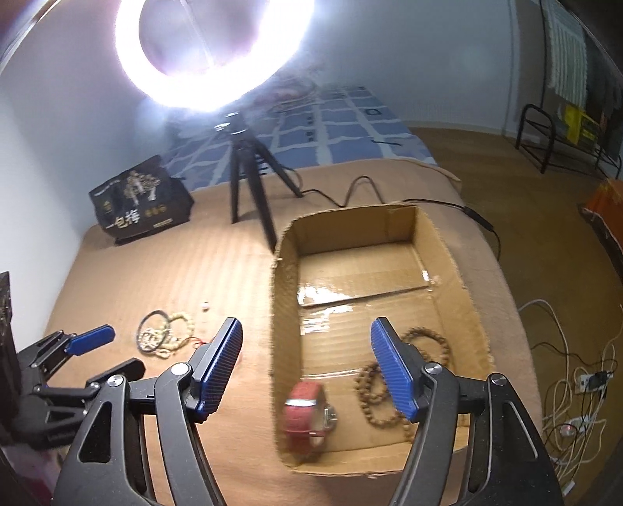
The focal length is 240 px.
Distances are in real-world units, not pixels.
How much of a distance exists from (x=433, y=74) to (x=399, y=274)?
1534 millimetres

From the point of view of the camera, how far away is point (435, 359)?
0.643ft

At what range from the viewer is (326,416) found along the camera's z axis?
17.5 centimetres

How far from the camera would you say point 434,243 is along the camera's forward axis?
234mm

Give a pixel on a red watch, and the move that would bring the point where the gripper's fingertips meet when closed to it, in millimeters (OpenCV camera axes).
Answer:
(308, 419), offset (0, 76, 12)

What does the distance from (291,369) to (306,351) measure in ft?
0.119

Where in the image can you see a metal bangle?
(154, 327)

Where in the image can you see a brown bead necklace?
(380, 423)

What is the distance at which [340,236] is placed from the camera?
0.973 ft

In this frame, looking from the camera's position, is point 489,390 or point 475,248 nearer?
point 489,390

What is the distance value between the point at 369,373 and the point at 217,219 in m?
0.364

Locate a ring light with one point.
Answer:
(214, 51)

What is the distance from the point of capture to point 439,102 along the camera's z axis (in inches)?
45.11

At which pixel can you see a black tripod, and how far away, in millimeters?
(259,195), 311 millimeters

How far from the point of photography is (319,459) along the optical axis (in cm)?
15.4

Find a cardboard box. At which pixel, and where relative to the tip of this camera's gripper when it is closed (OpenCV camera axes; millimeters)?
[282, 335], offset (-23, 33, 80)

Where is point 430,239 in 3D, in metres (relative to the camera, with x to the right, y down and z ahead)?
(0.138, -0.022, 0.242)

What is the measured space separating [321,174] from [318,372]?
1.191 ft

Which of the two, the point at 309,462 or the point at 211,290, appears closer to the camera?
the point at 309,462

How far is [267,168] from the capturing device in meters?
0.540

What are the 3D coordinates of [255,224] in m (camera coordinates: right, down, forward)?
(-0.086, -0.057, 0.391)

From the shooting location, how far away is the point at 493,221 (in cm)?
71.2

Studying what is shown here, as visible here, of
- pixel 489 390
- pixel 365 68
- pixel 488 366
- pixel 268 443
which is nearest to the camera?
pixel 489 390
